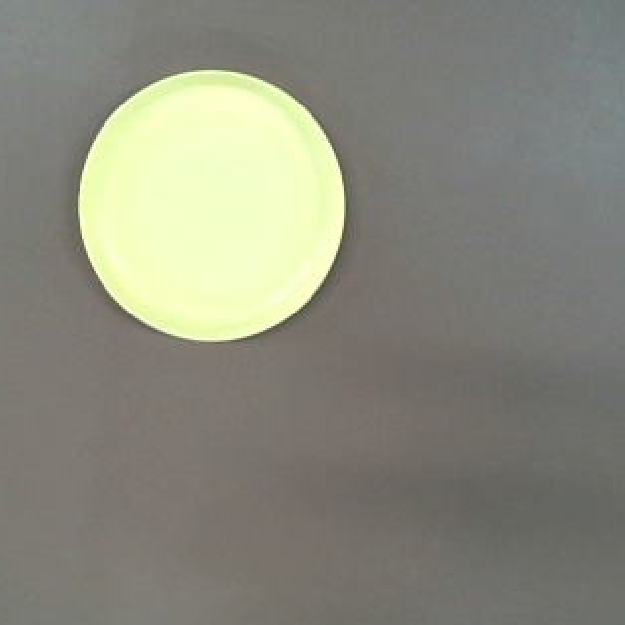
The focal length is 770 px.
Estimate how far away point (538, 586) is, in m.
0.634
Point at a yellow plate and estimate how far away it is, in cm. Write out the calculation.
Pixel: (211, 178)
Edge pixels: (117, 111), (306, 300)
Size in pixels = √((306 − 117)² + (300 − 111)²) = 267 px
True size ≈ 18.5 cm
Depth = focal length × true size ÷ size in pixels = 770 × 18.5 ÷ 267 = 53.4 cm
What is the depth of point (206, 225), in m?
0.552
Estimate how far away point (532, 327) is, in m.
0.572
